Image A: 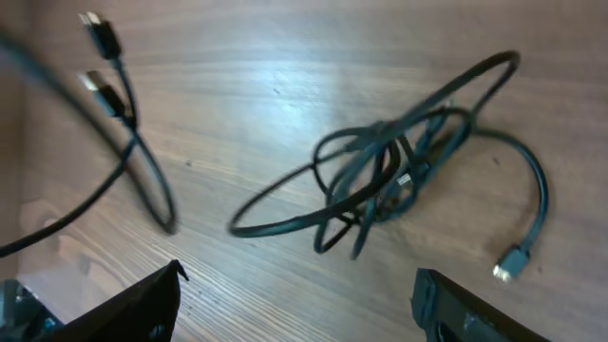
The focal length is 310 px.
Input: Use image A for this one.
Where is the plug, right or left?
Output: Right
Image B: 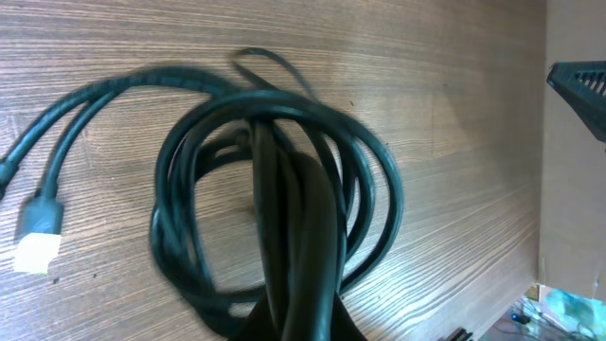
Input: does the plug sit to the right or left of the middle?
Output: Left
